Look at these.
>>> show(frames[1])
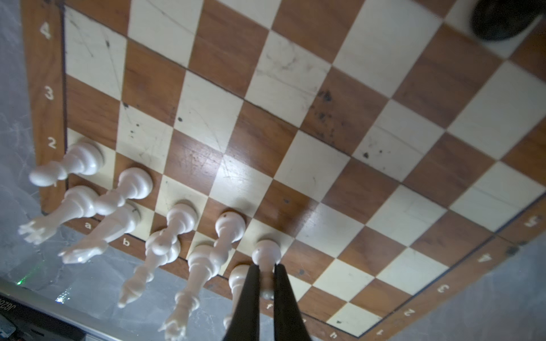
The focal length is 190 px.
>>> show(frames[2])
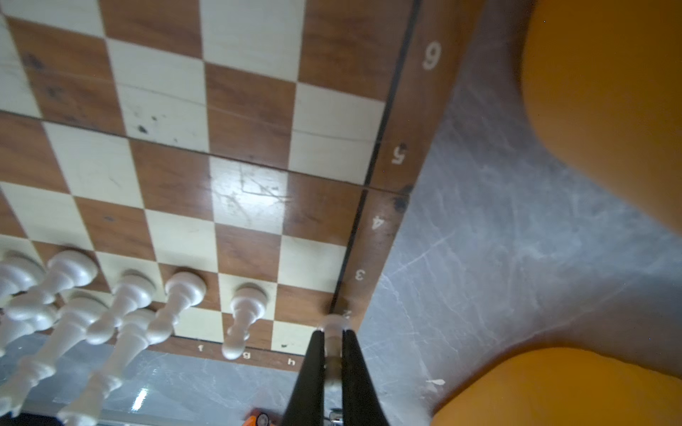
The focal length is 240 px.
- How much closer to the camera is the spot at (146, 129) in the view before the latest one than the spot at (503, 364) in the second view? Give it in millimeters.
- 58 millimeters
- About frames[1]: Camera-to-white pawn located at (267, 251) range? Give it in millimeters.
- 103 millimeters
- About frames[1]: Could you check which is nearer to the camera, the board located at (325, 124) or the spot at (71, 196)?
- the board located at (325, 124)
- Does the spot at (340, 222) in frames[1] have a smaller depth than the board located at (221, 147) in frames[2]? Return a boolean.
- false
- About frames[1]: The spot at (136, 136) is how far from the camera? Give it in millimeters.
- 92 millimeters
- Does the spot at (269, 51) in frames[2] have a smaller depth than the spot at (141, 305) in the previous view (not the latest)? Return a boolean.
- true
